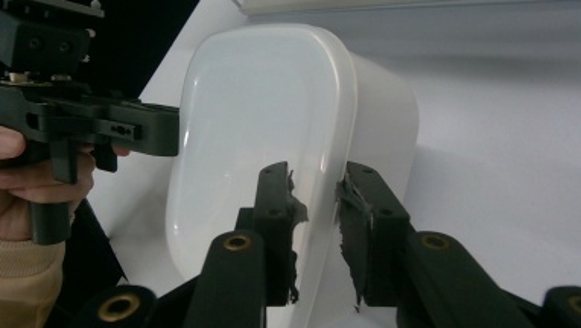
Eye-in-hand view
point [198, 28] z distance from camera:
455 mm
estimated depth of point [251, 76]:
145 mm
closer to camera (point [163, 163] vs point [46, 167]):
point [46, 167]
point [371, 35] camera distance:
239 mm
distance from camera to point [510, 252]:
135 mm
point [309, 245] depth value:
96 mm
